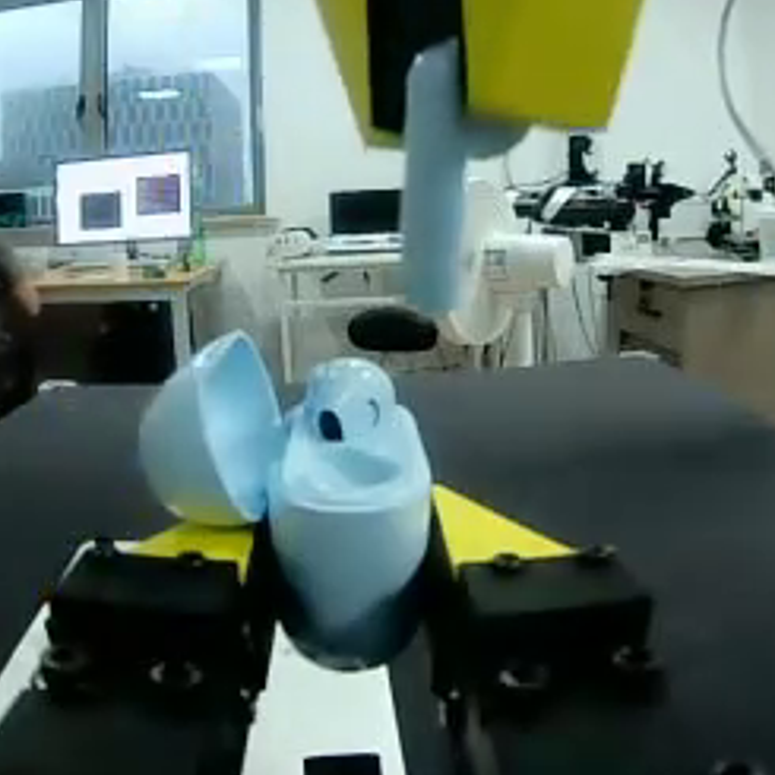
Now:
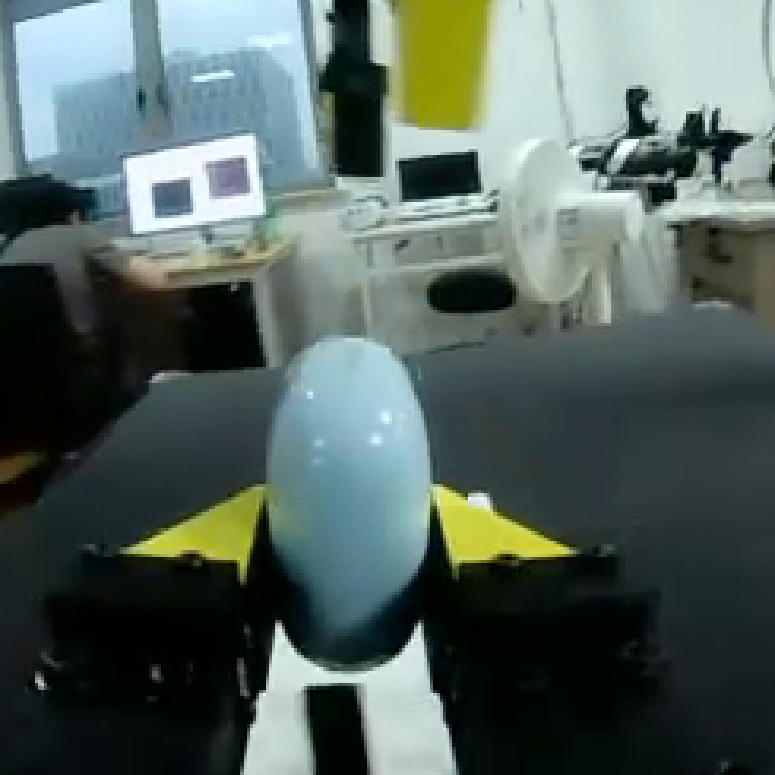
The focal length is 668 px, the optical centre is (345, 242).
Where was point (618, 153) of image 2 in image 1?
[554, 200]
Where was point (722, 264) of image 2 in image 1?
[652, 318]
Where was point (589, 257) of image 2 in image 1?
[515, 301]
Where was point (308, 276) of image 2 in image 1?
[229, 302]
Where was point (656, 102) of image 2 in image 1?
[597, 152]
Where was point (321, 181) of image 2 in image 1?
[251, 207]
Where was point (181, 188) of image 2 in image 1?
[111, 200]
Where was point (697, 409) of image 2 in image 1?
[615, 459]
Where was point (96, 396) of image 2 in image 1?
[3, 405]
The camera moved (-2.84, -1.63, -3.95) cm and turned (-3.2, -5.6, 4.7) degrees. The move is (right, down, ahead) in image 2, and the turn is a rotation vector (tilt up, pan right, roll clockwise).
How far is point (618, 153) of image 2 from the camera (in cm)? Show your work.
Match in image 1: (554, 200)
Lens distortion: too large to triangulate
Depth by eye ≈ 171.4 cm
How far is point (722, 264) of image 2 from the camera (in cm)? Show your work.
Match in image 1: (652, 318)
Lens distortion: too large to triangulate
Depth by eye ≈ 157.0 cm
